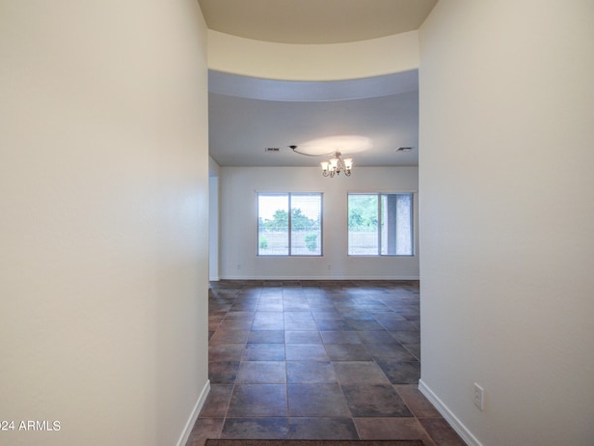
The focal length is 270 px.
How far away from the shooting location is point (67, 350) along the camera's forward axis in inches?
27.5

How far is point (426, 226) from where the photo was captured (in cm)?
207

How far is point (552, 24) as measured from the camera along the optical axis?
109 cm

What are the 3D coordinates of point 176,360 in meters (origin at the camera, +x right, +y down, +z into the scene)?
(-0.66, 0.75, 1.44)

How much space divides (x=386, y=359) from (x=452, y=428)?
0.97 m

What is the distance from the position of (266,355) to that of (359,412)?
1122mm

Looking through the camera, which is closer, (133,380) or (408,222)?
(133,380)

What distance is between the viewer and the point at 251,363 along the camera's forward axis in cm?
255

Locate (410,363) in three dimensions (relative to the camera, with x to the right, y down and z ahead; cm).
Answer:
(111, 137, 261)

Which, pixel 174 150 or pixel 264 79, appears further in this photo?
pixel 264 79

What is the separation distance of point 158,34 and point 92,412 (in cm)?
151

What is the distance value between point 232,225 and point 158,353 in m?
5.49

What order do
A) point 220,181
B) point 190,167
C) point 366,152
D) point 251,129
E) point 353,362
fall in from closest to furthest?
point 190,167, point 353,362, point 251,129, point 366,152, point 220,181

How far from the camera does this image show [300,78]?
2.25 metres

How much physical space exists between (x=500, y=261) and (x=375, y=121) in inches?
115

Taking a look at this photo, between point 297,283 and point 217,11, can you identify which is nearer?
point 217,11

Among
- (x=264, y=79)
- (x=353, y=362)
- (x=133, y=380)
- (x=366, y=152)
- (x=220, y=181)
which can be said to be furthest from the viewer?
(x=220, y=181)

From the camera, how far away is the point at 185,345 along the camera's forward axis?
158 centimetres

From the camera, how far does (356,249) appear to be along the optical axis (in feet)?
22.1

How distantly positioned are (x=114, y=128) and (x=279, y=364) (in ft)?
7.83

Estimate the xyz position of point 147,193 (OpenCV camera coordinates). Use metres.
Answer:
(-0.64, -0.12, 1.12)

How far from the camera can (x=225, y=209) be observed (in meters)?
6.57

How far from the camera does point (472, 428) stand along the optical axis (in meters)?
1.55
